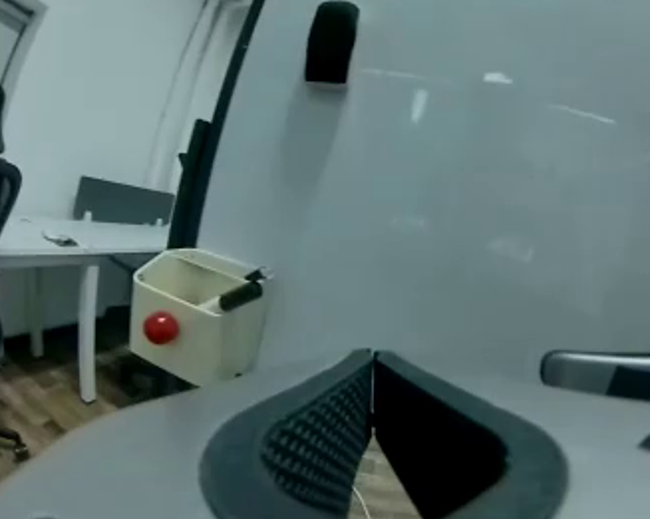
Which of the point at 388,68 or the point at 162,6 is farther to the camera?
the point at 162,6

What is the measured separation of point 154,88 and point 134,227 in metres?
1.01

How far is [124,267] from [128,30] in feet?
5.08

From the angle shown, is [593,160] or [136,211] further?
[136,211]

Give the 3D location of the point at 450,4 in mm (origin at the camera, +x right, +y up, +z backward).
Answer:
(155, 325, -279)

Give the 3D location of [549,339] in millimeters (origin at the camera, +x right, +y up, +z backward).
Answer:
(259, -104, -298)

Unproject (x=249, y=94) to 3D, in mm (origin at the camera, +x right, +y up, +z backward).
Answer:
(-104, 210, -352)

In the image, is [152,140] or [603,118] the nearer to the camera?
[603,118]

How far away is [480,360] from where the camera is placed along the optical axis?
0.32 m

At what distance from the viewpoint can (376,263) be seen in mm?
335

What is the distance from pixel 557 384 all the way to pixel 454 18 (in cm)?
40.4

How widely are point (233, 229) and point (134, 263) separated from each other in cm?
108.5

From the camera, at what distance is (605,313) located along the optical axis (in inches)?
10.97

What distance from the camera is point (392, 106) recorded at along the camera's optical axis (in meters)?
0.31

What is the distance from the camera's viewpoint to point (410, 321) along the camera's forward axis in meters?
0.33

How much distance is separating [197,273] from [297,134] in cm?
19.7

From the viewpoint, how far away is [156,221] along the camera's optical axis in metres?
2.08

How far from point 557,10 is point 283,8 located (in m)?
0.39

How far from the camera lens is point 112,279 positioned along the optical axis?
5.812 feet

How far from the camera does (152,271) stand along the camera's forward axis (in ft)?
1.04

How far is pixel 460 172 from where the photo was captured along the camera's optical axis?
11.92 inches
